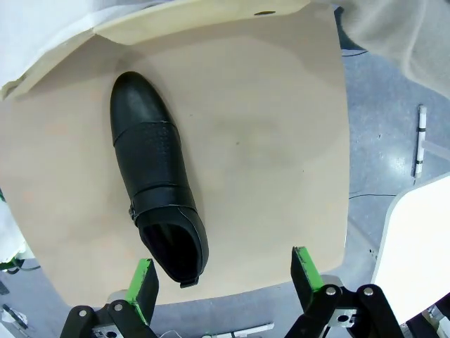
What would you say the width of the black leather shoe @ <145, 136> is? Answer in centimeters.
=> 7.4 cm.
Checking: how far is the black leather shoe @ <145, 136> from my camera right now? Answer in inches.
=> 10.9 in.
